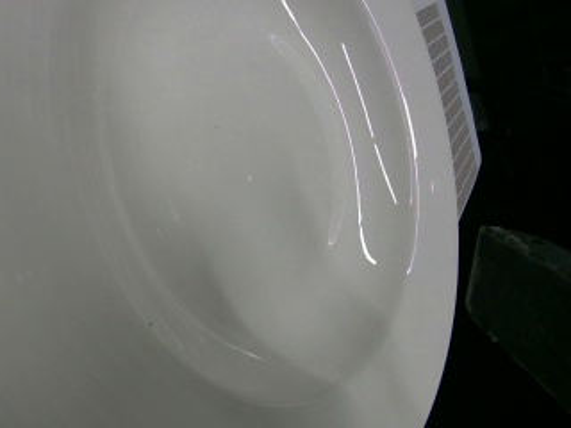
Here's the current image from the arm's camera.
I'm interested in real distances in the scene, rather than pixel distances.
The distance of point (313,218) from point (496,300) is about seven centimetres.
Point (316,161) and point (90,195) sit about ten centimetres from each other.
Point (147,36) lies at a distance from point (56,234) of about seven centimetres.
